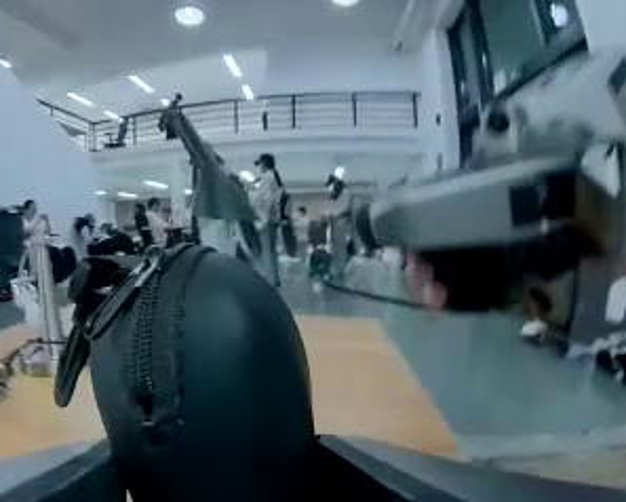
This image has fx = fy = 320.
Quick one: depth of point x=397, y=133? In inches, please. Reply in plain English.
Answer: Along the camera's viewing axis, point x=397, y=133 is 242.3 inches out.
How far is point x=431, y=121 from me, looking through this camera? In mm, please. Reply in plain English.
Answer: Point x=431, y=121 appears at a camera distance of 5753 millimetres.
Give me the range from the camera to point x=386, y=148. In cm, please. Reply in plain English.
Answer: Relative to the camera, point x=386, y=148 sits at a depth of 626.6 centimetres.
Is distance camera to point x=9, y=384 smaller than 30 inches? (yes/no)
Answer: Yes
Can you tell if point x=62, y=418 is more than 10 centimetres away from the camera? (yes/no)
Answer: Yes
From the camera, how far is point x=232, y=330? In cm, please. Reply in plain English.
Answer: In camera coordinates, point x=232, y=330 has a depth of 8.9 centimetres.
